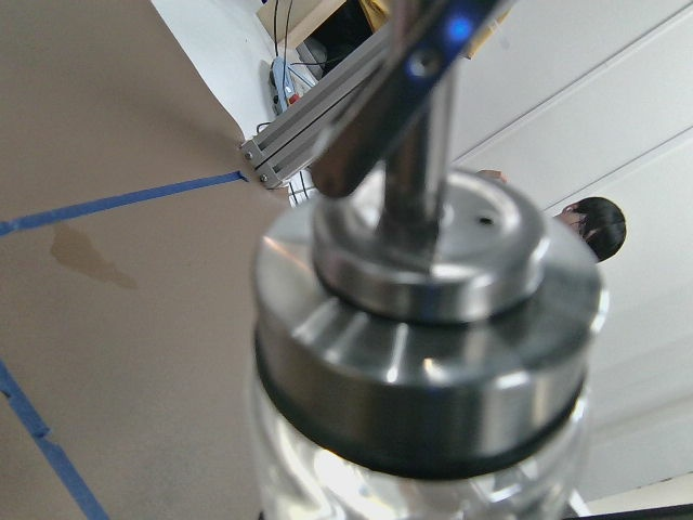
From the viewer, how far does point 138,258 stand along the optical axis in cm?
41.0

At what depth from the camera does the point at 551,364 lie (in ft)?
0.477

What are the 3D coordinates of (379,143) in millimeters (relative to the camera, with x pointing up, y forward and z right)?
(26, 116, 7)

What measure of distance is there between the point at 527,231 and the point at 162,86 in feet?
1.692

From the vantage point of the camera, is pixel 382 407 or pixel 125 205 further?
pixel 125 205

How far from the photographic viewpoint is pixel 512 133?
6.721 ft

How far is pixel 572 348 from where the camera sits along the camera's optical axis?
15.1 centimetres

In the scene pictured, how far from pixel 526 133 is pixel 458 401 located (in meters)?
2.091

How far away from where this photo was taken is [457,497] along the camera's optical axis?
0.158 metres

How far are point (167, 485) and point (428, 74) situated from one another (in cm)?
32.8

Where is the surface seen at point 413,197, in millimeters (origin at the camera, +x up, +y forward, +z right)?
(17, 142, 18)

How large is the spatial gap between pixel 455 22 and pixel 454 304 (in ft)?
0.237

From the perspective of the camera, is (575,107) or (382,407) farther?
(575,107)

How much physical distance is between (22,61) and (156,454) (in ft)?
1.104

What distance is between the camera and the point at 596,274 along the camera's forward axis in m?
0.177

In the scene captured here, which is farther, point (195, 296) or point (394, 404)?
point (195, 296)

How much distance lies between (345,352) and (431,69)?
7.5 cm

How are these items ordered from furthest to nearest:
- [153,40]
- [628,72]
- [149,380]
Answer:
[628,72] → [153,40] → [149,380]

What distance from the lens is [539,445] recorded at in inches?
6.22

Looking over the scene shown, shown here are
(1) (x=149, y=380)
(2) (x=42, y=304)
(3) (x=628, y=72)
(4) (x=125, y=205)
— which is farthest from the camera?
(3) (x=628, y=72)

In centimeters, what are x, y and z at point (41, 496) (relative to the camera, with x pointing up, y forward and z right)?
(-13.1, 27.3, -16.8)

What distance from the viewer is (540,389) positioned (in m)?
0.145

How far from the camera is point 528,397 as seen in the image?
143mm
